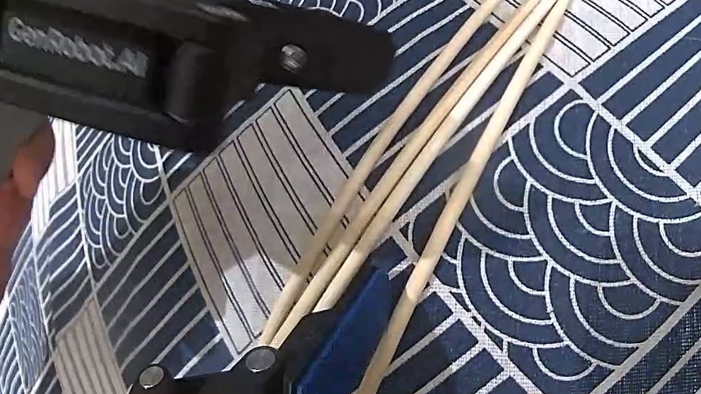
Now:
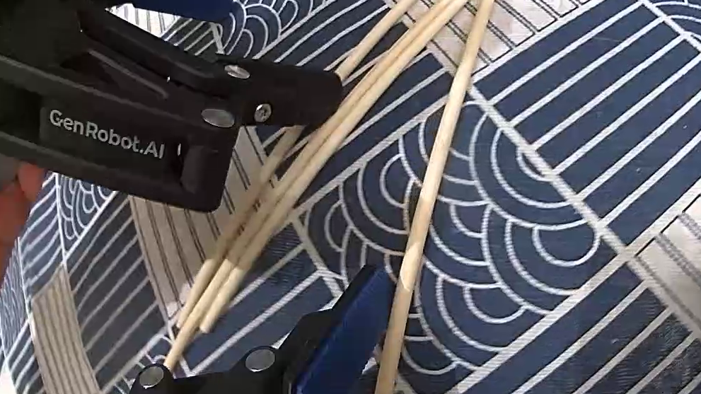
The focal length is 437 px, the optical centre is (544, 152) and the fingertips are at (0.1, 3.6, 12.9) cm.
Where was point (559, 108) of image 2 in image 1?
[665, 105]
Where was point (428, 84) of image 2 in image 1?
[530, 84]
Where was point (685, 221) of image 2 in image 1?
out of view
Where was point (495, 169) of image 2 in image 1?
[614, 167]
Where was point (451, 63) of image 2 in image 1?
[551, 63]
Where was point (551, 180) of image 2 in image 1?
[669, 175]
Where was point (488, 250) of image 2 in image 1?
[617, 248]
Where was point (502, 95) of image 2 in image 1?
[609, 94]
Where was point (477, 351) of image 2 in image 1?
[612, 350]
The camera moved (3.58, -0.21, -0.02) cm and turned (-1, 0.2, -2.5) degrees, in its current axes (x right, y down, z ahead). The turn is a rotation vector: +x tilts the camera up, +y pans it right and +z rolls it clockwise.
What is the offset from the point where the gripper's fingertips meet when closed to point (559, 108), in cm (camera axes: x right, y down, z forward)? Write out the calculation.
Same point in image 1: (665, 105)
Lens distortion: small
With the camera's turn undone = (665, 105) rotated by (1, -0.2, 2.5) degrees = (666, 103)
Shift in x = 666 - 559 = 107 px
Pixels from centre = 666 - 544 = 122 px
Depth = (focal length * move right - pixels from centre * move ahead) / shift = (437 * 3.58 - 122 * (-0.02)) / 107 = (1564.46 - (-2.44)) / 107 = 1566.9 / 107 = 14.6 cm
Right of the camera = (x - centre x) * depth / focal length = (559 - 544) * 14.6 / 437 = 0.5 cm
Down from the camera = (y - centre y) * depth / focal length = (108 - 152) * 14.6 / 437 = -1.5 cm
Offset = (right, down, depth) - fingertips = (0.5, -1.5, 14.6) - (0.1, 3.6, 12.9) = (0.4, -5.1, 1.7) cm
Is that point where the fingertips would close? no
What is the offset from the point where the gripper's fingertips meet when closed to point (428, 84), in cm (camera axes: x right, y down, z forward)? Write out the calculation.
Same point in image 1: (530, 84)
Lens distortion: small
With the camera's turn undone = (530, 84) rotated by (1, -0.2, 2.5) degrees = (532, 76)
Shift in x = 532 - 428 = 104 px
Pixels from centre = 532 - 544 = -12 px
Depth = (focal length * move right - pixels from centre * move ahead) / shift = (437 * 3.58 - (-12) * (-0.02)) / 104 = (1564.46 - 0.24) / 104 = 1564.22 / 104 = 15.0 cm
Right of the camera = (x - centre x) * depth / focal length = (428 - 544) * 15.0 / 437 = -4.0 cm
Down from the camera = (y - centre y) * depth / focal length = (84 - 152) * 15.0 / 437 = -2.3 cm
Offset = (right, down, depth) - fingertips = (-4.0, -2.3, 15.0) - (0.1, 3.6, 12.9) = (-4.1, -5.9, 2.1) cm
Is that point where the fingertips would close? no
